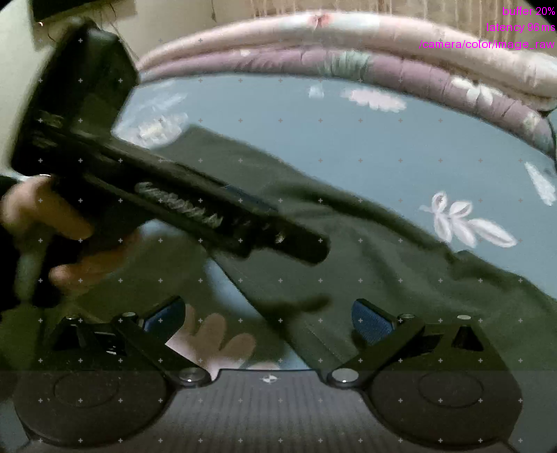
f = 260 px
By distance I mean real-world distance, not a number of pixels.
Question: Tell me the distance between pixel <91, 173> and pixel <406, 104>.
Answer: Roughly 488mm.

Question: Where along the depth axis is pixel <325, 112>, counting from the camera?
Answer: Roughly 368mm.

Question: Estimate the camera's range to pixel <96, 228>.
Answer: Roughly 116mm.

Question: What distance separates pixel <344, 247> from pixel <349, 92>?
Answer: Roughly 389mm.

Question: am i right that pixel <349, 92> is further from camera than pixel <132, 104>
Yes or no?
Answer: No.

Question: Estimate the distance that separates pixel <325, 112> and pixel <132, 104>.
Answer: Roughly 635mm.

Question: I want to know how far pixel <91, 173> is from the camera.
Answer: Roughly 94mm.

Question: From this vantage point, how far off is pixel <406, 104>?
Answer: Roughly 382mm.

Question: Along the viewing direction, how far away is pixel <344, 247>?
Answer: Roughly 193mm.

